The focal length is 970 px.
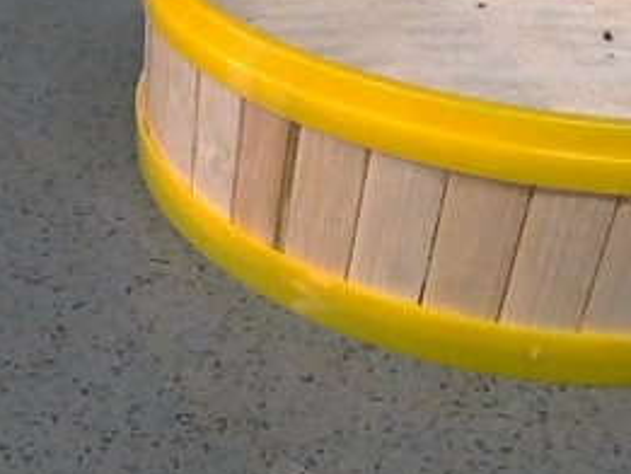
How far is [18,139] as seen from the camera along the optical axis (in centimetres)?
30.0

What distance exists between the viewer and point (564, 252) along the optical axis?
0.218m

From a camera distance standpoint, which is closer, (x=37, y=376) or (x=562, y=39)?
(x=37, y=376)

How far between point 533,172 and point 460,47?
13.5cm

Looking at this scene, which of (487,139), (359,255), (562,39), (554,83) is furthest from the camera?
(562,39)

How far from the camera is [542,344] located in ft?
0.753

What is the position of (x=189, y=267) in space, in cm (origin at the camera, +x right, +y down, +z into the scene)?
(-3.4, 0.8, 25.5)

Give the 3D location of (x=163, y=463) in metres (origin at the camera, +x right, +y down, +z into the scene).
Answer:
(-0.032, 0.047, 0.199)

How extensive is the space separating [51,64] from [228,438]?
0.195 meters

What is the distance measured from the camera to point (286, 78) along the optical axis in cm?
21.7

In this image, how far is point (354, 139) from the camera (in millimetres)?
212

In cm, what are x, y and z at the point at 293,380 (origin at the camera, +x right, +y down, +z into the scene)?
(-0.5, 3.3, 22.5)

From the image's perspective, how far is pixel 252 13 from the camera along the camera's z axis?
0.333 meters

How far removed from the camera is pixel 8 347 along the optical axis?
0.220 m

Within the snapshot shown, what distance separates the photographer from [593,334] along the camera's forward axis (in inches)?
9.06

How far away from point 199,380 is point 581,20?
21.7 cm

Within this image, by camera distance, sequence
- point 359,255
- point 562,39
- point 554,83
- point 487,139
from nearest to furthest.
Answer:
1. point 487,139
2. point 359,255
3. point 554,83
4. point 562,39

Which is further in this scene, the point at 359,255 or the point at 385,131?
the point at 359,255

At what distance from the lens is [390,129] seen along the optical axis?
20.8 centimetres

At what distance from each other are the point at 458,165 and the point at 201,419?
3.02 inches

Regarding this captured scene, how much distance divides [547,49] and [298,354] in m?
0.159

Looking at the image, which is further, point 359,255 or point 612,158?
point 359,255
